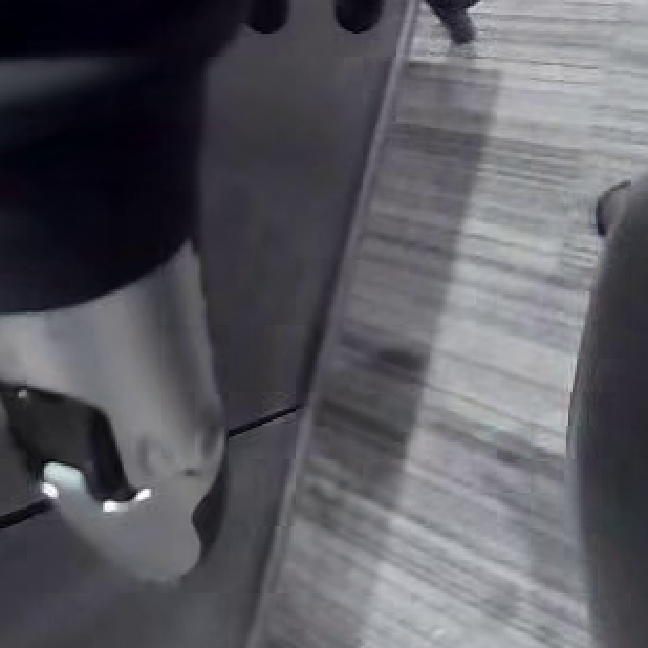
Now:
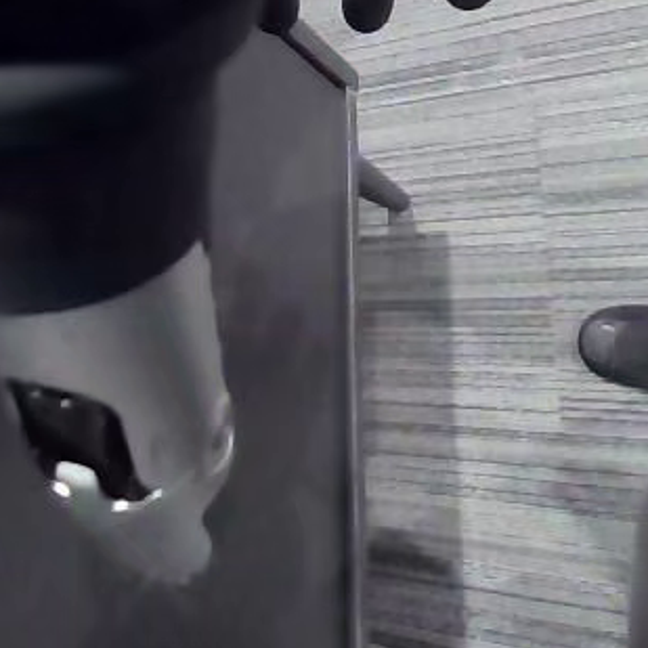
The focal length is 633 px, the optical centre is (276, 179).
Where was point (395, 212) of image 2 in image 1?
[456, 43]
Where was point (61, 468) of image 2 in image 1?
on the gripper
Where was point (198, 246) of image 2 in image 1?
on the gripper
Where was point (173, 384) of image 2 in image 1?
on the gripper
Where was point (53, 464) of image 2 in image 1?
on the gripper
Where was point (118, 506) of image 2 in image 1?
on the gripper
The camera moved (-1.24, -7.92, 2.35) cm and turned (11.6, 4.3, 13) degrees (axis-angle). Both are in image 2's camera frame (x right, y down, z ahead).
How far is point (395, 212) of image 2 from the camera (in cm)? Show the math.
Match in image 1: (456, 43)
Lens distortion: small
With the camera's turn undone = (456, 43) rotated by (-11.6, -4.3, -13) degrees = (382, 143)
Shift in y = 143 - 212 = -69 px
Pixels from centre = 143 - 179 = -36 px
Depth = (focal length * move down - pixels from centre * move ahead) / shift = (633 * (-7.92) - (-36) * 2.35) / (-69) = (-5013.36 - (-84.6)) / (-69) = -4928.76 / (-69) = 71.4 cm
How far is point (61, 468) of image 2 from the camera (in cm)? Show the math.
Match in image 1: it moves with the camera, so can't triangulate
Depth ≈ 7.7 cm
